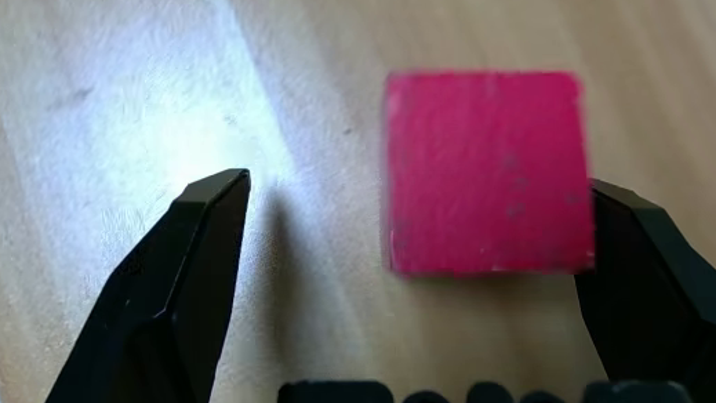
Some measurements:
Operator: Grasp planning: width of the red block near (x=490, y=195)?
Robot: 4.0cm
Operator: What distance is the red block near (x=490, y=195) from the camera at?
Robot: 10.7cm.
